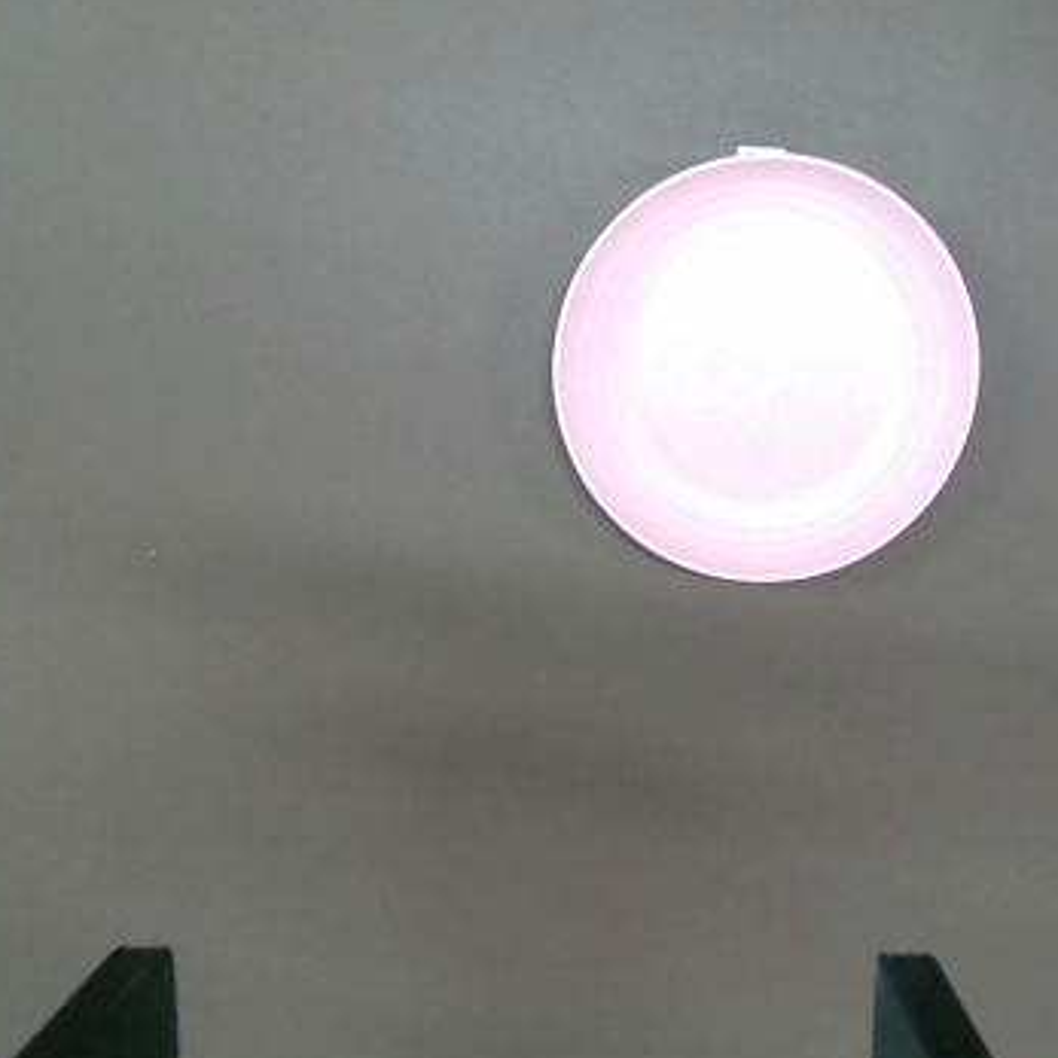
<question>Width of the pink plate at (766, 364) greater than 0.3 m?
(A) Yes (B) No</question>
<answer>B</answer>
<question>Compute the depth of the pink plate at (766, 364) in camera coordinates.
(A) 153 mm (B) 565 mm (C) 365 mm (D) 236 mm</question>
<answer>B</answer>
